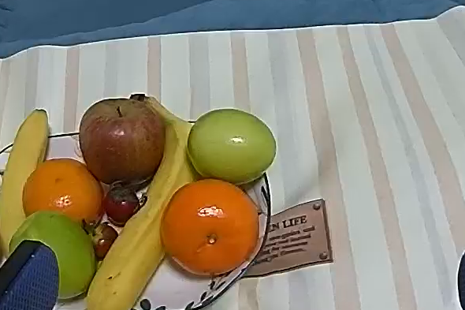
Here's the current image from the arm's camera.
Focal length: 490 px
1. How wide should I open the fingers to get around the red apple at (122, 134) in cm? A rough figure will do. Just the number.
6
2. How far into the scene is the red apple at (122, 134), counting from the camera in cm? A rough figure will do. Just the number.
32
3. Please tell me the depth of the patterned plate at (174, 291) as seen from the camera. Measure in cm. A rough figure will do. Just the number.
30
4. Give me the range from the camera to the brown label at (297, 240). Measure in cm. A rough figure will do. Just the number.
31
